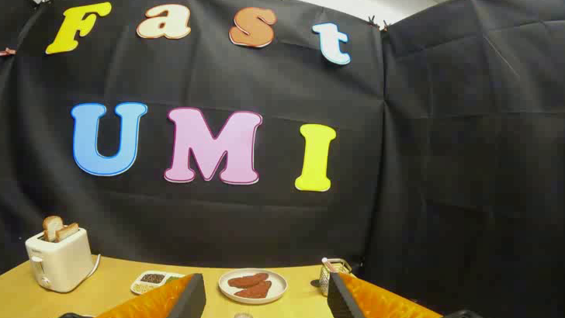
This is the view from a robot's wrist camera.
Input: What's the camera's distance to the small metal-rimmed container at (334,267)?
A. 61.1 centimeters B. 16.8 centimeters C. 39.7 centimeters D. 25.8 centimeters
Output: A
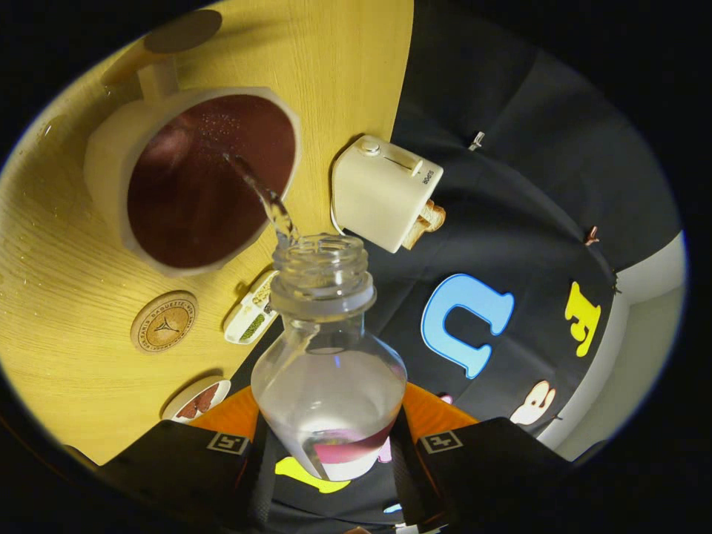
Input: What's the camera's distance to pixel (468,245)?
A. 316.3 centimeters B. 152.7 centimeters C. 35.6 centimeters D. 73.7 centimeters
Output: D
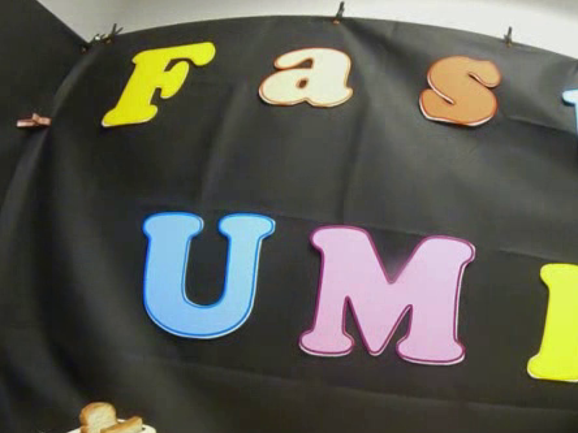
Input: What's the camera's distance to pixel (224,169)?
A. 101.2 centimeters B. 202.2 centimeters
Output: A
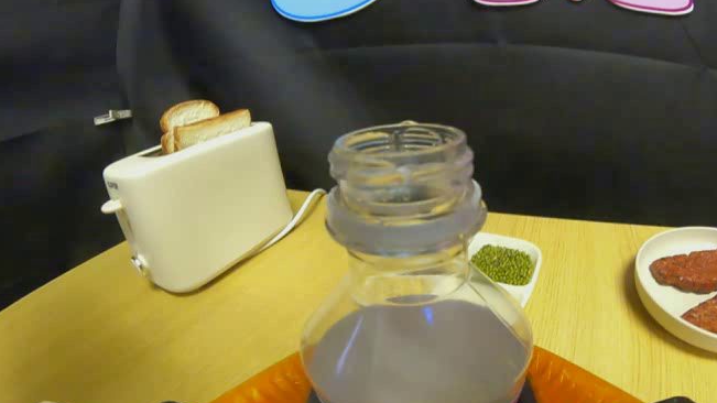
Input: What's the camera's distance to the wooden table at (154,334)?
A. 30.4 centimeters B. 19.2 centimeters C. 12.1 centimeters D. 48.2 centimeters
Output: A
